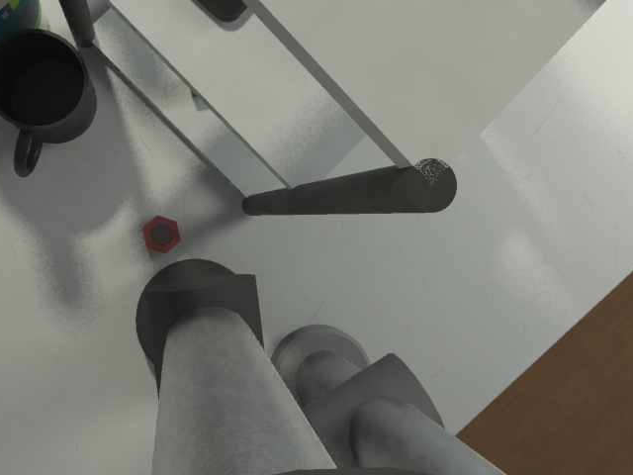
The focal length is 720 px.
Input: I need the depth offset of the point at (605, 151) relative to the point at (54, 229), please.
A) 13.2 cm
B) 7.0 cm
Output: A) 13.2 cm
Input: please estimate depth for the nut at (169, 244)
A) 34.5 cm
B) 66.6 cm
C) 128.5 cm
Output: B) 66.6 cm
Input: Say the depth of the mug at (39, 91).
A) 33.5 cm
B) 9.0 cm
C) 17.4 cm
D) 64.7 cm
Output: D) 64.7 cm
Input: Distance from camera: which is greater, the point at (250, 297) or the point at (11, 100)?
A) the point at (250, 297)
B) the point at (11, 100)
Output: B) the point at (11, 100)
